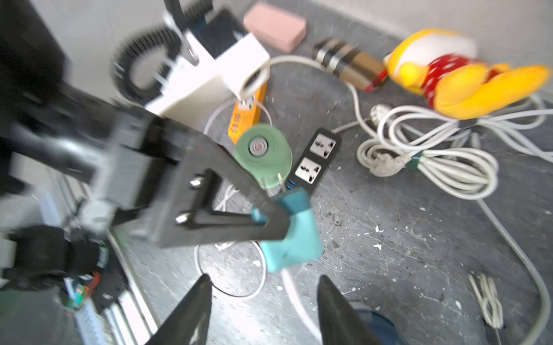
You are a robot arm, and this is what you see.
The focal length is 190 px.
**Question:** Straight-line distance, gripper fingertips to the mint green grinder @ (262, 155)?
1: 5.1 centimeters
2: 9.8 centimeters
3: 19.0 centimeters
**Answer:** 3: 19.0 centimeters

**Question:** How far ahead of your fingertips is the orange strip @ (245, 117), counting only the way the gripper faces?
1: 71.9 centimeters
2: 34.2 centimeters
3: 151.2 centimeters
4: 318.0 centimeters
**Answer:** 2: 34.2 centimeters

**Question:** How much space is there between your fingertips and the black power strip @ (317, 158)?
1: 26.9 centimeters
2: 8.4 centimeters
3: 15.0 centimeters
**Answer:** 1: 26.9 centimeters

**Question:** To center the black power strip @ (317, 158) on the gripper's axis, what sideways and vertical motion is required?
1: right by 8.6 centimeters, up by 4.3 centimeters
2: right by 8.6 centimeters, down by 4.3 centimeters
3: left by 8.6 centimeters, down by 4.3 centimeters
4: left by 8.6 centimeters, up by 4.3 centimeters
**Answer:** 2: right by 8.6 centimeters, down by 4.3 centimeters

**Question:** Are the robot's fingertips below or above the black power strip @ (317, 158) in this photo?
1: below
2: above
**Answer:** 1: below

